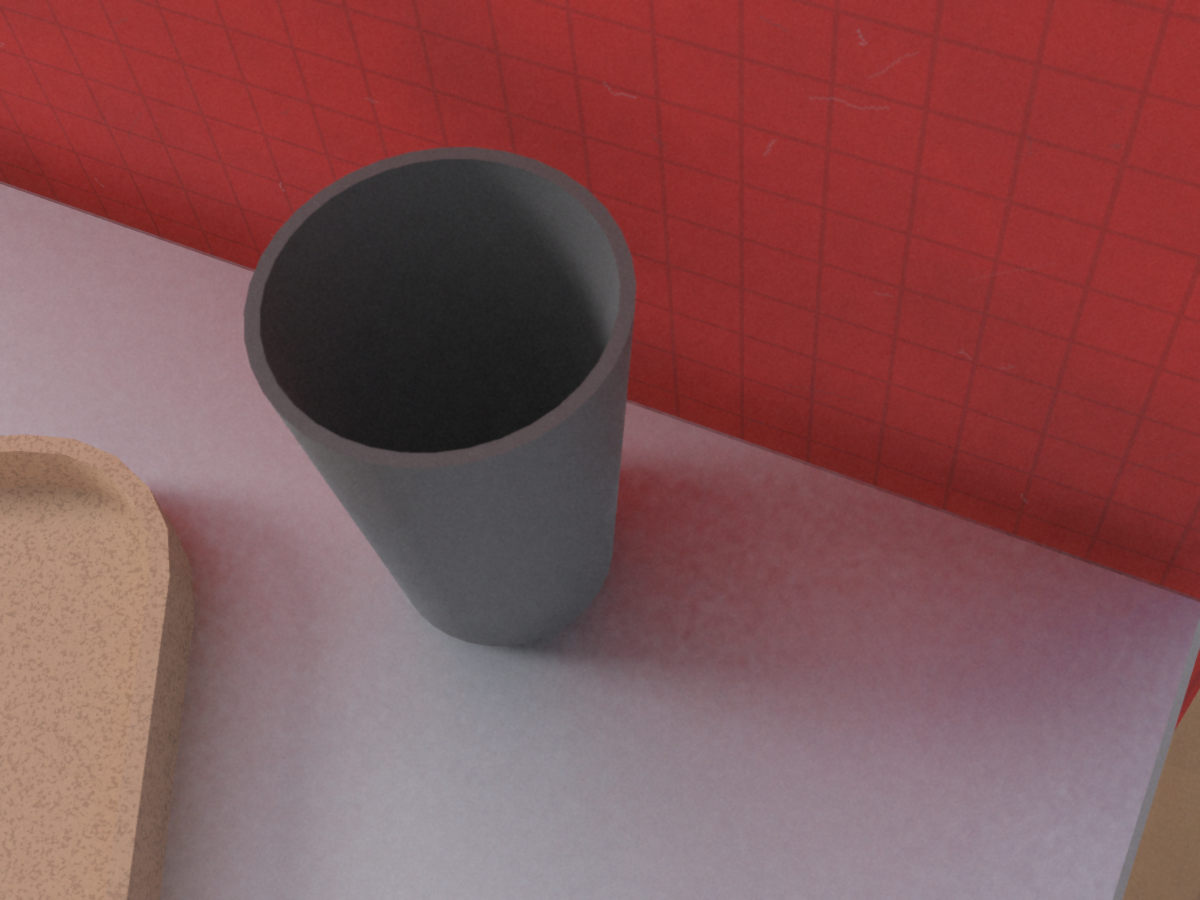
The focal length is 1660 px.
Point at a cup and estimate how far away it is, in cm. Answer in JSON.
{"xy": [458, 357], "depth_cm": 36.7}
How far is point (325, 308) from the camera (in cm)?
33.2
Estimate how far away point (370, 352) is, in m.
0.351
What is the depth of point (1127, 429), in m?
0.357
